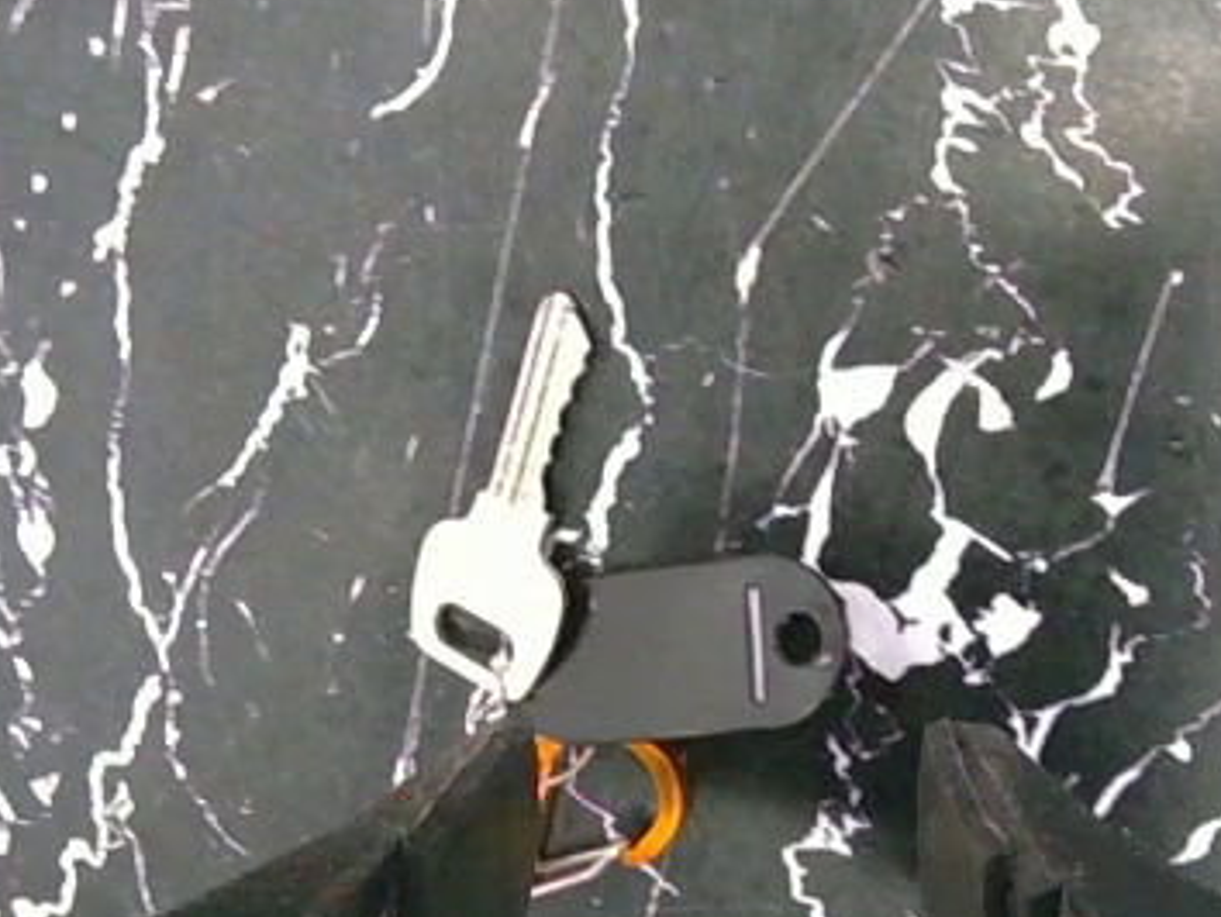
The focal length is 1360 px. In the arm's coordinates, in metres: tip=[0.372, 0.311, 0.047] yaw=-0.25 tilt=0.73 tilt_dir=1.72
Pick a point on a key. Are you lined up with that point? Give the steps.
Key: pixel (488, 580)
Going straight down, the gripper lands at: (790, 688)
Gap right in the image ≈ -0.043 m
Gap up in the image ≈ 0.011 m
Image right, in the arm's axes = (cos(yaw), sin(yaw)) = (cos(-0.25), sin(-0.25)) = (0.969, -0.247)
Image up, in the arm's axes = (-sin(yaw), cos(yaw)) = (0.247, 0.969)
Move = gap right × image right + gap up × image up = -0.043 × (0.969, -0.247) + 0.011 × (0.247, 0.969) = (-0.039, 0.021) m
New position = tip + move = (0.372, 0.311) + (-0.039, 0.021) = (0.333, 0.332) m
Distance to move = √((-0.039)² + 0.021²) = 0.044 m
Lined up (within 0.02 m)? 0.044 ≥ 0.02, so no
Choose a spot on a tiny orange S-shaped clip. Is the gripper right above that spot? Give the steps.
Tiny orange S-shaped clip: pixel (670, 787)
Going straight down, the gripper lands at: (790, 688)
Gap right in the image ≈ -0.017 m
Gap up in the image ≈ -0.016 m
Image right, in the arm's axes = (cos(yaw), sin(yaw)) = (cos(-0.25), sin(-0.25)) = (0.969, -0.247)
Image up, in the arm's axes = (-sin(yaw), cos(yaw)) = (0.247, 0.969)
Move = gap right × image right + gap up × image up = -0.017 × (0.969, -0.247) + (-0.016) × (0.247, 0.969) = (-0.020, -0.011) m
New position = tip + move = (0.372, 0.311) + (-0.020, -0.011) = (0.352, 0.300) m
Distance to move = √((-0.020)² + (-0.011)²) = 0.023 m
Lined up (within 0.02 m)? 0.023 ≥ 0.02, so no
